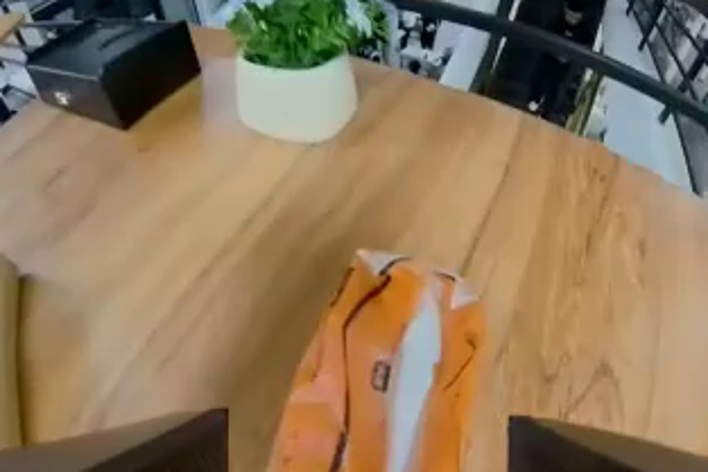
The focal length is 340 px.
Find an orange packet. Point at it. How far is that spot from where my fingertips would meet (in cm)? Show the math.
Where the fingertips would meet: pixel (343, 417), depth ≈ 10.7 cm
Orange packet: pixel (381, 400), depth ≈ 14.1 cm
Forward = object depth − fingertip depth = 14.1 − 10.7 = 3.4 cm
Right of the fingertips ≈ 1.4 cm
Down from the fingertips ≈ 1.0 cm
Distance = √(forward² + right² + down²) = √(3.4² + 1.4² + 1.0²) = 3.8 cm
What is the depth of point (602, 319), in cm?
24.8
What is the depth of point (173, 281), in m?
0.255
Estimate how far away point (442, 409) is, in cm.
15.0
